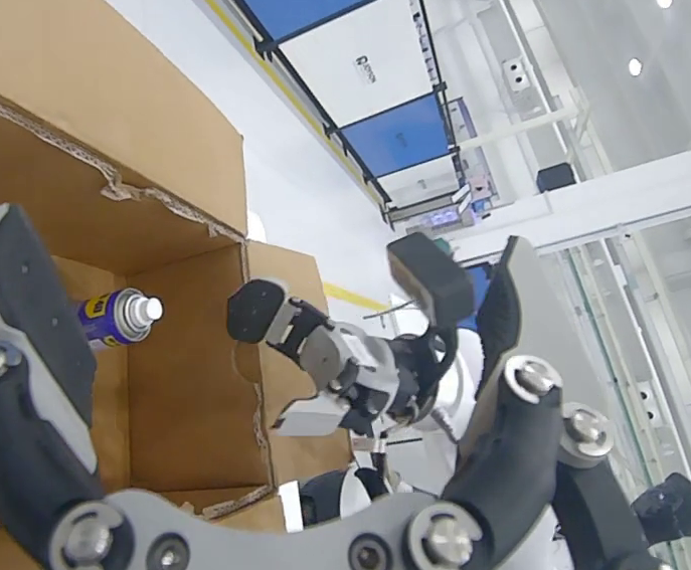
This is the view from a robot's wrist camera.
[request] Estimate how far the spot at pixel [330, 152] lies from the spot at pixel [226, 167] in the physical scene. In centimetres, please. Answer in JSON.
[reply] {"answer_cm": 399.7}
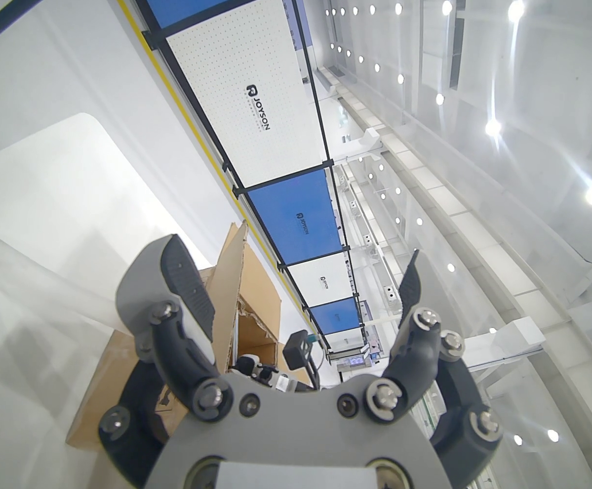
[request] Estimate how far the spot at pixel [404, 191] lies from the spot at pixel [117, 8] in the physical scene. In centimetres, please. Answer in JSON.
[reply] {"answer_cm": 967.8}
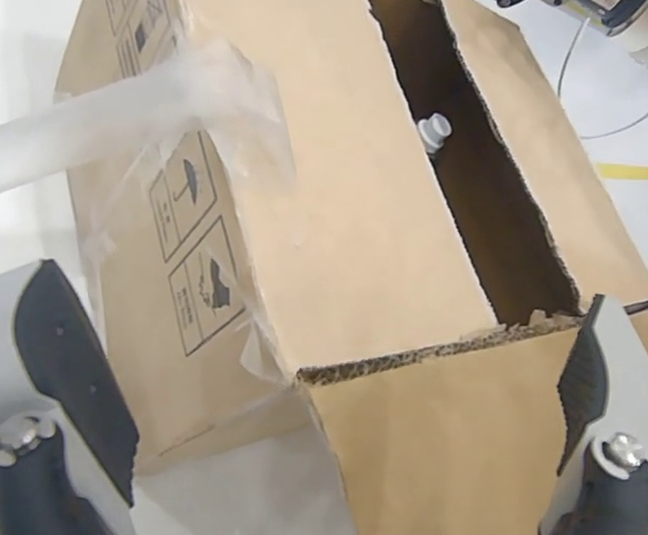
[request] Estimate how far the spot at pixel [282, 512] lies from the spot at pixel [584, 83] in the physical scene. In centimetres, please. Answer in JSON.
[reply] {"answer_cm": 351.4}
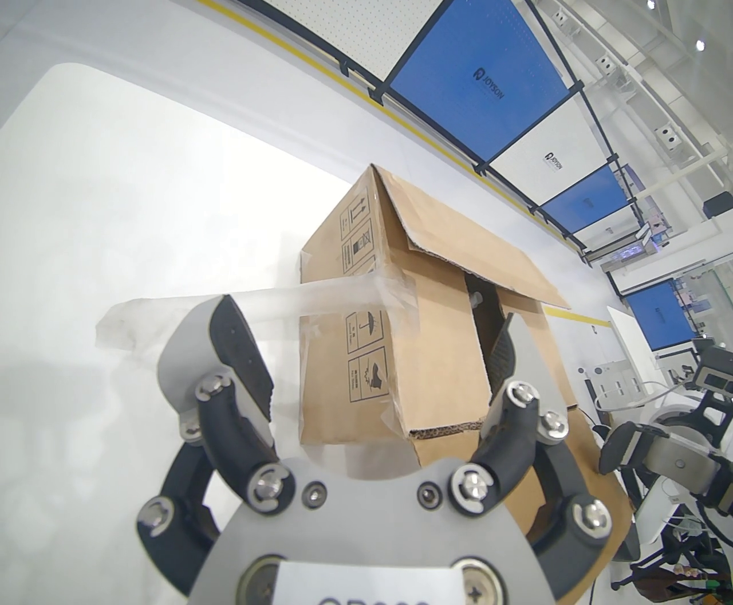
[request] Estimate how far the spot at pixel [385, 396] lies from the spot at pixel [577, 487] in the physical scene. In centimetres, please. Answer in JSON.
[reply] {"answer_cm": 12.2}
